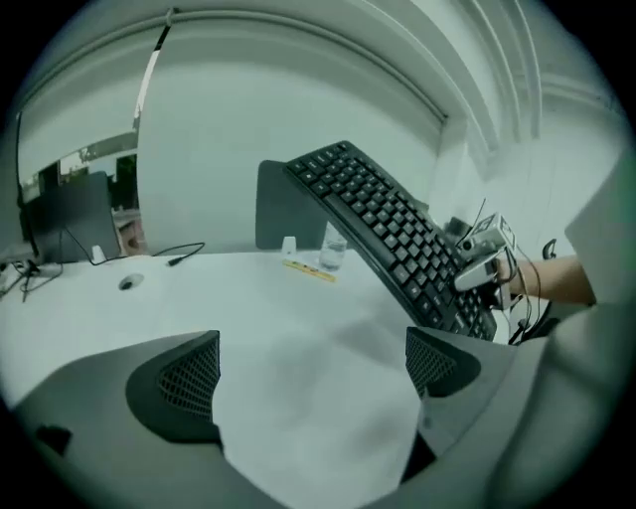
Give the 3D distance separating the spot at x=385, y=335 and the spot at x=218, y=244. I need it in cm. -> About 67.0 cm apart.
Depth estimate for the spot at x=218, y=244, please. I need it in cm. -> That's 57.3 cm.
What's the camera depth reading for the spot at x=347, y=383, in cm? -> Close to 16.1 cm.
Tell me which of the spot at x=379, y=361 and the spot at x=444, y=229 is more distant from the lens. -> The spot at x=444, y=229.
